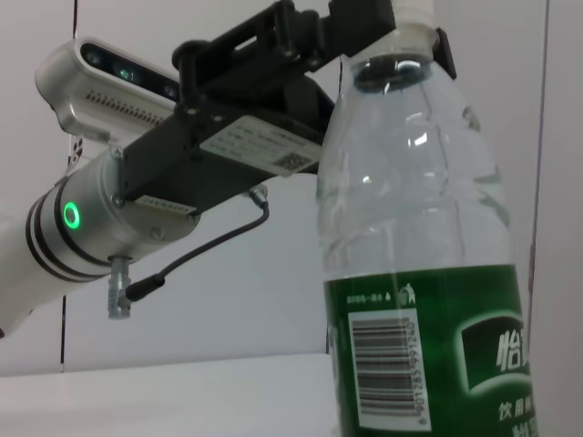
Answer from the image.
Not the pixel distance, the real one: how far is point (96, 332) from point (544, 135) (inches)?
around 23.9in

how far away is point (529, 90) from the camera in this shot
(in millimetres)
around 554mm

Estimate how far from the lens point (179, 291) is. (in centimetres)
around 80.0cm

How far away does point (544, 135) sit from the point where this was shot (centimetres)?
around 53.8cm

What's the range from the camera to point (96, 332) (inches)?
around 29.9in

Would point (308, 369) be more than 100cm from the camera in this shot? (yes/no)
no

